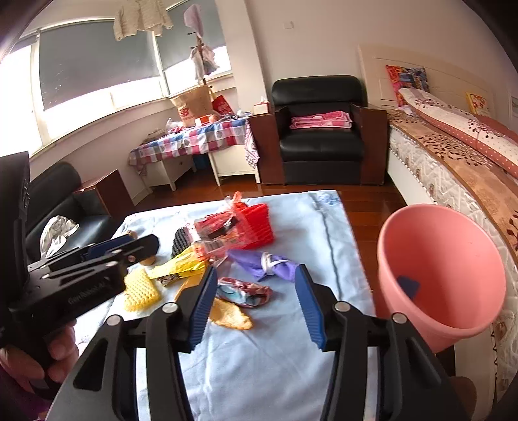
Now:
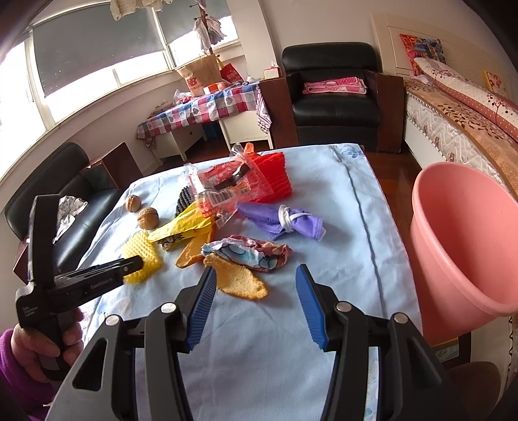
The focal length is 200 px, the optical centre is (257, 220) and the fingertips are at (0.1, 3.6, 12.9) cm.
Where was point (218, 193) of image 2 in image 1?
[212, 242]
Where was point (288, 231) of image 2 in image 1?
[269, 274]
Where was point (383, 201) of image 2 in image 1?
[353, 246]
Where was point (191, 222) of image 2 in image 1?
[187, 264]
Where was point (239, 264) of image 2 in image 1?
[229, 301]
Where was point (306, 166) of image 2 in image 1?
[287, 214]
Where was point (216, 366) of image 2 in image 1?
[211, 383]
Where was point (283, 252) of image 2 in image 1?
[265, 292]
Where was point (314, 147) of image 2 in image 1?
[296, 195]
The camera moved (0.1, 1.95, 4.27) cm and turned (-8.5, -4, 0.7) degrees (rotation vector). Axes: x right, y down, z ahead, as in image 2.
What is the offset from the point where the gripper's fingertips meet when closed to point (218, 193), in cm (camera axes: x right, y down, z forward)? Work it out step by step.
Match in image 1: (212, 242)
Lens distortion: small
Without the rotation = (212, 242) rotated by (8.5, 4, -0.7) degrees = (227, 213)
Shift in y = 213 - 193 = 20 px
Pixels from centre = 213 - 220 = -7 px
Depth = (focal length × move down - pixels from centre × move ahead) / shift = (200 × 1.95 - (-7) × 4.27) / 20 = (390 - (-29.89)) / 20 = 419.89 / 20 = 21.0 cm
Right of the camera = (x - centre x) × depth / focal length = (218 - 257) × 21.0 / 200 = -4.1 cm
Down from the camera = (y - centre y) × depth / focal length = (193 - 220) × 21.0 / 200 = -2.8 cm
Offset = (right, down, depth) - fingertips = (-4.1, -2.8, 21.0) - (0.1, 3.6, 12.9) = (-4.2, -6.4, 8.1) cm
Between the fingers? no
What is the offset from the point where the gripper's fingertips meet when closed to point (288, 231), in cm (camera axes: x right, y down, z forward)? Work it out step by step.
Match in image 1: (269, 274)
Lens distortion: too large to triangulate
Estimated depth ≈ 20.1 cm
Right of the camera = (x - centre x) × depth / focal length = (288 - 257) × 20.1 / 200 = 3.1 cm
Down from the camera = (y - centre y) × depth / focal length = (231 - 220) × 20.1 / 200 = 1.1 cm
Offset = (right, down, depth) - fingertips = (3.1, 1.1, 20.1) - (0.1, 3.6, 12.9) = (3.0, -2.5, 7.2) cm
Between the fingers? no
